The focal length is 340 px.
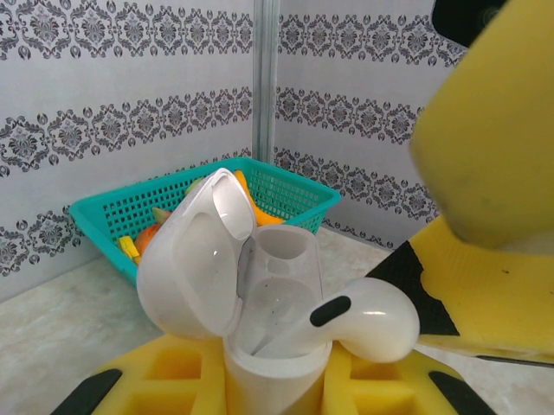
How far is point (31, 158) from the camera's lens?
442 millimetres

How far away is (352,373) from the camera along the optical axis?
72mm

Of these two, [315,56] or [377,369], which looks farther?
[315,56]

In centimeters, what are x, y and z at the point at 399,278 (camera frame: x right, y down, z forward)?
(3.0, 1.6, 8.0)

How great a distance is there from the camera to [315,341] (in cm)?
6.6

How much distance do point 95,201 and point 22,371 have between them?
0.239 m

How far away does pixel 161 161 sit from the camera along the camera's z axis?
605 millimetres

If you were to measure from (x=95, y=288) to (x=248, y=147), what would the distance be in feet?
1.425

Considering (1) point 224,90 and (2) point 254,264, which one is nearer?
(2) point 254,264

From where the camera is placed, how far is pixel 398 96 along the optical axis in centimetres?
58.1

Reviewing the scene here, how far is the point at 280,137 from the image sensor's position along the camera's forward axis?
0.768 metres

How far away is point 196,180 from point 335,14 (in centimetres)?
38.7

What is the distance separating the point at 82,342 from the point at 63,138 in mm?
272

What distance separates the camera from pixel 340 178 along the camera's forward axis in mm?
708

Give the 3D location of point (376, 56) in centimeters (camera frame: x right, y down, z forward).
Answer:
(18.0, -26.4, 58.1)

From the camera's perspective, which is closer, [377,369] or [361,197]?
[377,369]

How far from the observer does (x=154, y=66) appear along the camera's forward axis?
0.537 m

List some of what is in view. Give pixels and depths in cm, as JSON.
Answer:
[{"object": "white case", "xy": [260, 294], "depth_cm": 7.7}]
